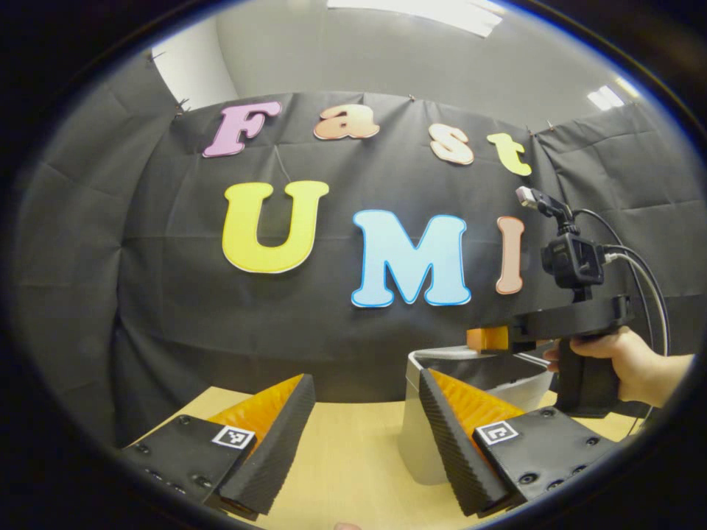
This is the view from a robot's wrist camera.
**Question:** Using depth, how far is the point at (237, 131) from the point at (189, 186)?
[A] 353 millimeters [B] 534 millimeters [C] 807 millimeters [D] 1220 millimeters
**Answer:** [A] 353 millimeters

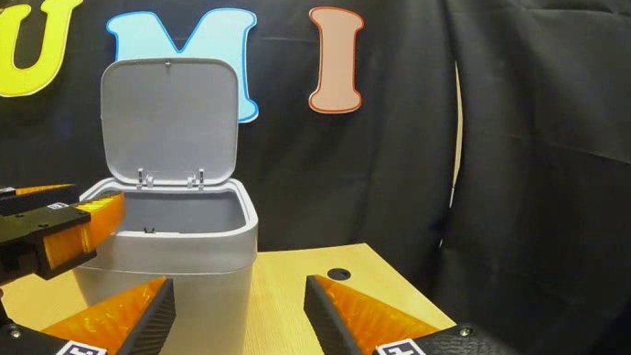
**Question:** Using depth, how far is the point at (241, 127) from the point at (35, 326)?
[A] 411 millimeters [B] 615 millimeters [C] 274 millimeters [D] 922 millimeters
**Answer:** [B] 615 millimeters

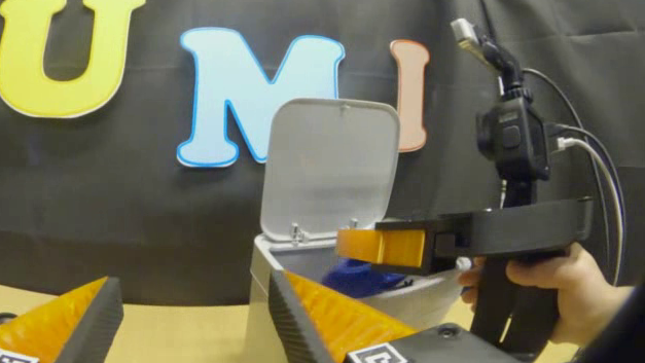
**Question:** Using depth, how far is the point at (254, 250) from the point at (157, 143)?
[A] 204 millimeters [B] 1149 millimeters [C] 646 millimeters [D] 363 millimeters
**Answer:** [D] 363 millimeters

